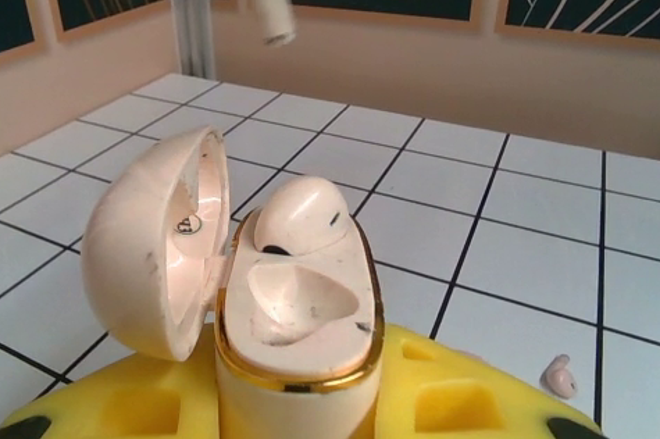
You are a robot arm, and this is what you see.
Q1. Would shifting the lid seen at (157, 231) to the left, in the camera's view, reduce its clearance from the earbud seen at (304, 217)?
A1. No.

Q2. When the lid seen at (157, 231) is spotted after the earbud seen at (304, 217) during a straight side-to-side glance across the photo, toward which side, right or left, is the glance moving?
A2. Left.

